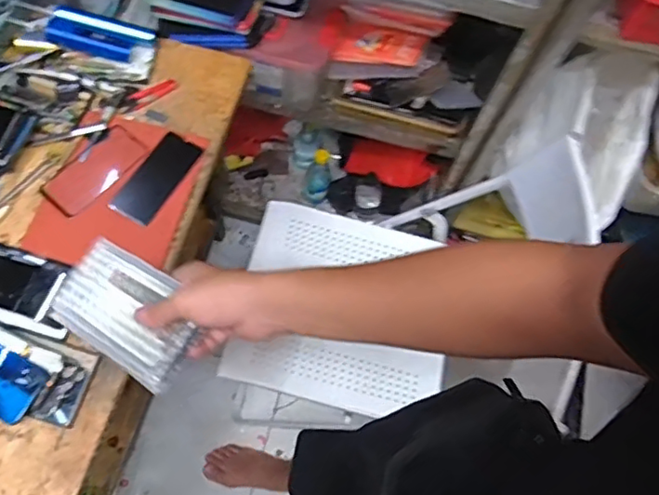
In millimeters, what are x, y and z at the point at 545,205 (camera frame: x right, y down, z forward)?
(316, -62, 892)

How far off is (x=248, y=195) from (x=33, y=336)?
0.805m

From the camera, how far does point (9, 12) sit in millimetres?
863

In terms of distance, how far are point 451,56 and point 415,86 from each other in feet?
0.387

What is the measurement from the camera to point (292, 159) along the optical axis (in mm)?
1549

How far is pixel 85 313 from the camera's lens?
22.68 inches

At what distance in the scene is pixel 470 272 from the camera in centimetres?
44.5

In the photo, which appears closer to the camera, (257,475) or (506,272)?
(506,272)

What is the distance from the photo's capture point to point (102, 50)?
0.904m

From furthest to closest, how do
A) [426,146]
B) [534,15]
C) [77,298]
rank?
1. [426,146]
2. [534,15]
3. [77,298]

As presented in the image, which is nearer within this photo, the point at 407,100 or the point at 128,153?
the point at 128,153

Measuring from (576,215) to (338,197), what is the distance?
28.50 inches

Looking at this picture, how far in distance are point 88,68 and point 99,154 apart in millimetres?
160

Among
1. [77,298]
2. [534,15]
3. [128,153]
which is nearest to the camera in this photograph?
[77,298]

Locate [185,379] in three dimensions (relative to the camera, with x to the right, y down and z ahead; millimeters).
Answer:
(-338, 309, 1367)

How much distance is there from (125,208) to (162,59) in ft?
0.900

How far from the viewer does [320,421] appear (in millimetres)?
1341

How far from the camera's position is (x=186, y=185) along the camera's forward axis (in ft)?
2.849

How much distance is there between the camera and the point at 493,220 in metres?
1.272

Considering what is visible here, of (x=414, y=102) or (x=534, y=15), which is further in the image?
(x=414, y=102)

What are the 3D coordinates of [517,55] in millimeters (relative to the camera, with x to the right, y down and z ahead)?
(254, -261, 822)

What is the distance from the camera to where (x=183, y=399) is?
1363 millimetres

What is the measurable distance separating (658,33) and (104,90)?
2.492ft
